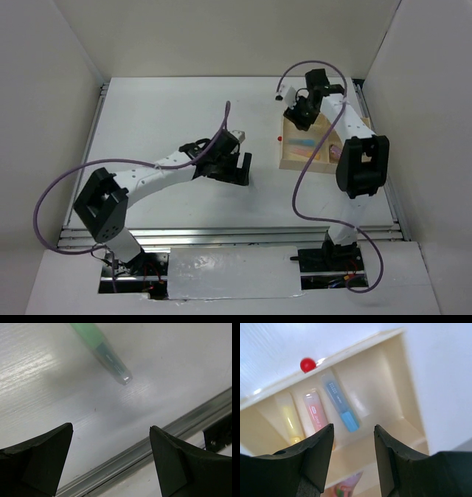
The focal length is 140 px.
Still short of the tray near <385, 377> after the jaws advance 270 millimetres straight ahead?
no
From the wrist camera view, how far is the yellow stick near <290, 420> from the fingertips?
131 millimetres
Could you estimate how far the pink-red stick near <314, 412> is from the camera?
236 millimetres
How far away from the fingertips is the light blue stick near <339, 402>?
89 millimetres
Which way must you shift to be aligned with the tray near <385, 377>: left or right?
right
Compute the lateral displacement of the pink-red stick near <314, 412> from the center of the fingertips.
left 69 millimetres
